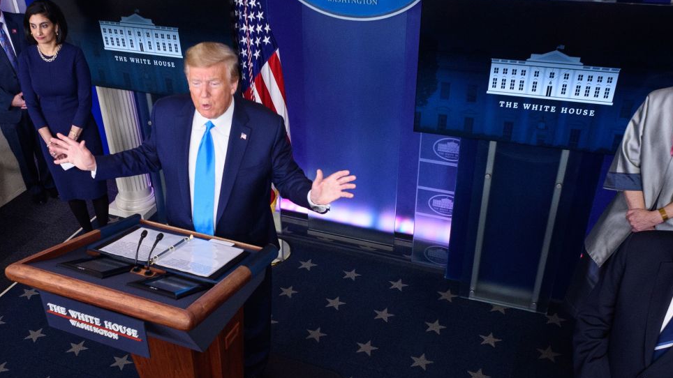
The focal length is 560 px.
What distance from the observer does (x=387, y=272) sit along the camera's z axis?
4.38 meters

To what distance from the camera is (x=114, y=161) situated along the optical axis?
2.76m

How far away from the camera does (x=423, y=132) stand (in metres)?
3.39

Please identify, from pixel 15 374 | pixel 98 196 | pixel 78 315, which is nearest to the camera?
pixel 78 315

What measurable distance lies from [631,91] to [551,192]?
0.86m

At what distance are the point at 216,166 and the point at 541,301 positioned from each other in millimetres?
2542

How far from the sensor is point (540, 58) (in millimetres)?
2949

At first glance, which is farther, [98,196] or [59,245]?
[98,196]

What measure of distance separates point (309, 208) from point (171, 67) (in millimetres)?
1908

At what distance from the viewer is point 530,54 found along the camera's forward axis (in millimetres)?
2955

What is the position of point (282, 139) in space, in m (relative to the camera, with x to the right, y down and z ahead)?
(-0.25, -0.23, 2.65)

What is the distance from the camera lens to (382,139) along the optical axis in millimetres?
4159

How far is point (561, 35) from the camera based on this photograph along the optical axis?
2861 millimetres

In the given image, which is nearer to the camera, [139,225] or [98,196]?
[139,225]

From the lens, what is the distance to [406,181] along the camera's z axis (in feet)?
13.8

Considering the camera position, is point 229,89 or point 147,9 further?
point 147,9

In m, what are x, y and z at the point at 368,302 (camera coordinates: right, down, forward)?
(0.24, 0.82, 4.07)

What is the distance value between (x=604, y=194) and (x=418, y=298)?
4.88 feet

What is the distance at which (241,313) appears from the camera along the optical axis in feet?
8.37

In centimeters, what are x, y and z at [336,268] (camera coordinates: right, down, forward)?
(0, 62, 442)

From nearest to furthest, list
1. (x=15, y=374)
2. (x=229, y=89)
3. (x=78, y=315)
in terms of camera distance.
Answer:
(x=78, y=315)
(x=229, y=89)
(x=15, y=374)

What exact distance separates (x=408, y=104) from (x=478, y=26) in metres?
1.02

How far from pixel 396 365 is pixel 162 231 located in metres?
1.81
